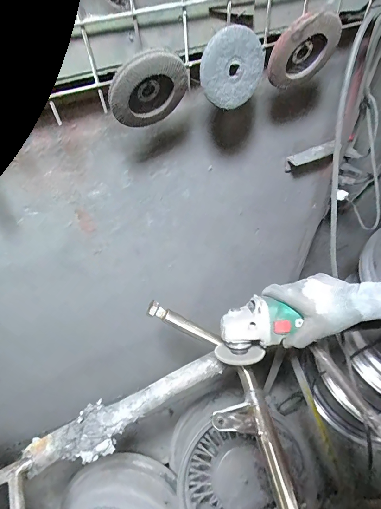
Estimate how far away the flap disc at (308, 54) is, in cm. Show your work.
Opposite edges: (337, 15), (269, 82)
Real size ≈ 13.0 cm
Size in pixels = sqrt((337 - 269)^2 + (82 - 15)^2) = 95 px
Focal length ≈ 290 px
Distance from the camera = focal length * real size / size in pixels = 290 * 13.0 / 95 = 39.7 cm
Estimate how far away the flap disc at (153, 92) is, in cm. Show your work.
Opposite edges: (109, 88), (187, 88)
Real size ≈ 9.0 cm
Size in pixels = 187 - 109 = 78 px
Distance from the camera = focal length * real size / size in pixels = 290 * 9.0 / 78 = 33.5 cm
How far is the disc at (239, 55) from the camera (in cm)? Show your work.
Opposite edges: (232, 24), (232, 109)
Real size ≈ 10.8 cm
Size in pixels = 109 - 24 = 85 px
Distance from the camera = focal length * real size / size in pixels = 290 * 10.8 / 85 = 36.8 cm
